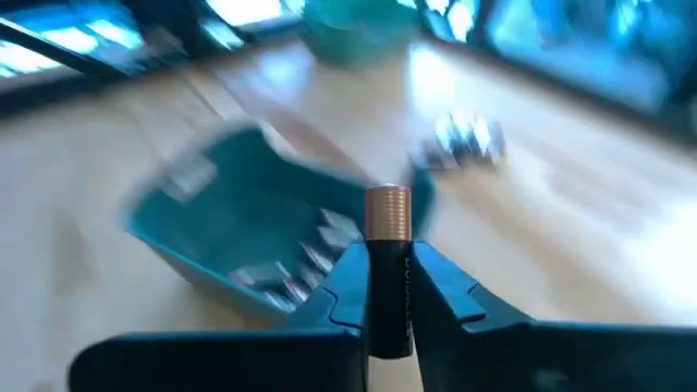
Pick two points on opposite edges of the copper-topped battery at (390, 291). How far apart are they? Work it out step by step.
True size ≈ 4.7 cm
Opposite edges: (389, 185), (391, 358)
Size in pixels = √((391 − 389)² + (358 − 185)²) = 173 px
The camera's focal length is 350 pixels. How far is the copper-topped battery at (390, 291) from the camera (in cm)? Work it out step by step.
Depth = focal length × true size / size in pixels = 350 × 4.7 / 173 = 9.5 cm
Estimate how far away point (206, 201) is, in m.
0.313
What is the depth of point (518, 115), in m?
0.461
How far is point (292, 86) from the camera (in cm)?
53.7
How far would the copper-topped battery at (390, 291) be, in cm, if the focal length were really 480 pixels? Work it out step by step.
Depth = focal length × true size / size in pixels = 480 × 4.7 / 173 = 13.0 cm
